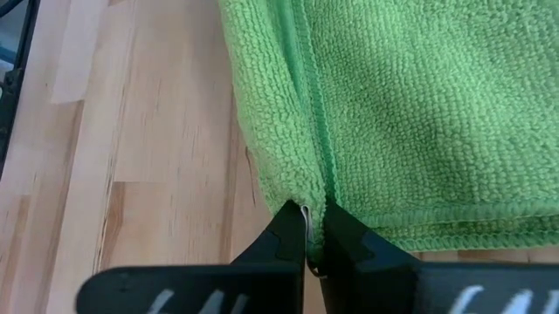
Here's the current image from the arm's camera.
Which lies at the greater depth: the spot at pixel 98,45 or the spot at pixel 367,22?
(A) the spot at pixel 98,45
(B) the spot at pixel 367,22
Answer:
(A) the spot at pixel 98,45
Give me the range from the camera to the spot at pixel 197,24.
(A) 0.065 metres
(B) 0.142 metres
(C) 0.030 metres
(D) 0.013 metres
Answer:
(B) 0.142 metres
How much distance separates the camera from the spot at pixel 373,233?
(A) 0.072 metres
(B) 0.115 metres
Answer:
(A) 0.072 metres
